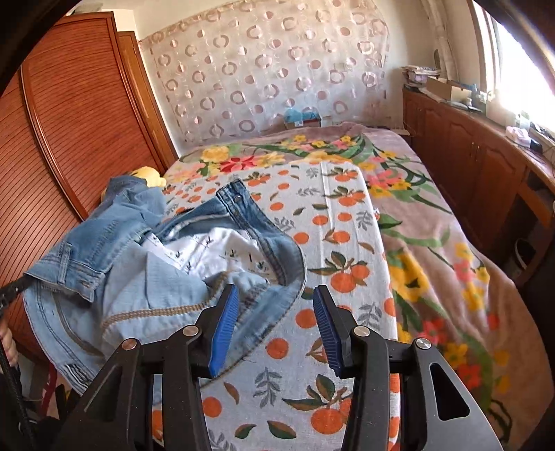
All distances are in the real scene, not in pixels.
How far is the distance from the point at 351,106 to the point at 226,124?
124.5cm

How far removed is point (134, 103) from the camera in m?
0.917

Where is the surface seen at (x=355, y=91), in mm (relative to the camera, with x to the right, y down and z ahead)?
(736, -1338, 1536)

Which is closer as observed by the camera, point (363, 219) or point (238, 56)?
point (363, 219)

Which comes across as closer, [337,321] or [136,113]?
[337,321]

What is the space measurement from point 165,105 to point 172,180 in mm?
1371

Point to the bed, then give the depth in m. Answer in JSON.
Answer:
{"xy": [451, 243], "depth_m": 0.492}

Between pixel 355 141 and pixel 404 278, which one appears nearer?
pixel 404 278

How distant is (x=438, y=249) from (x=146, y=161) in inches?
59.97

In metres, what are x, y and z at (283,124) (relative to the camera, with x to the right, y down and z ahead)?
(0.076, -1.107, 1.895)

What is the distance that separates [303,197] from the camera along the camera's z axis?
1.210 ft

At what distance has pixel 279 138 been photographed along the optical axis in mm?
1299

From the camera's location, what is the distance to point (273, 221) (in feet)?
1.106

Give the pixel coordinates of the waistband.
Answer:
(236, 198)

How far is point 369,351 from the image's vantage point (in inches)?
2.48

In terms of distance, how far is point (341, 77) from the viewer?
1472 mm

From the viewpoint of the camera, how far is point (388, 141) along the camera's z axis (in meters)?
1.061

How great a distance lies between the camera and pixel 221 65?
146.9cm

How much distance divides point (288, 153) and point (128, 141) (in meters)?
0.954
